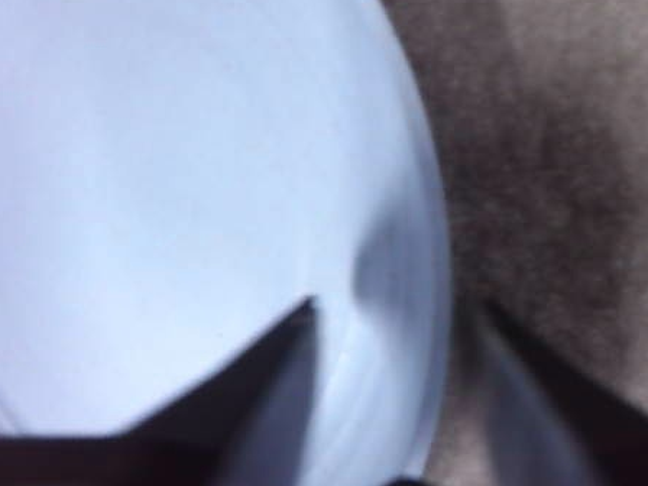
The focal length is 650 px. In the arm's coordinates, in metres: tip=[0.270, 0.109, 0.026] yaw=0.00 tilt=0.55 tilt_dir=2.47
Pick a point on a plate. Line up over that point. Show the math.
Plate: pixel (177, 136)
Going straight down, the gripper lands at: (427, 327)
Error right in the picture ≈ -0.062 m
Error up in the picture ≈ 0.039 m
Picture right, in the arm's axes = (cos(yaw), sin(yaw)) = (cos(0.00), sin(0.00)) = (1.000, 0.000)
Picture up, in the arm's axes = (-sin(yaw), cos(yaw)) = (0.000, 1.000)
Move = error right × picture right + error up × picture up = -0.062 × (1.000, 0.000) + 0.039 × (0.000, 1.000) = (-0.062, 0.039) m
Target = tip + move = (0.270, 0.109) + (-0.062, 0.039) = (0.208, 0.148) m
Length of the move = √((-0.062)² + 0.039²) = 0.073 m
Lined up before moving (within 0.02 m)? 0.073 ≥ 0.02, so no
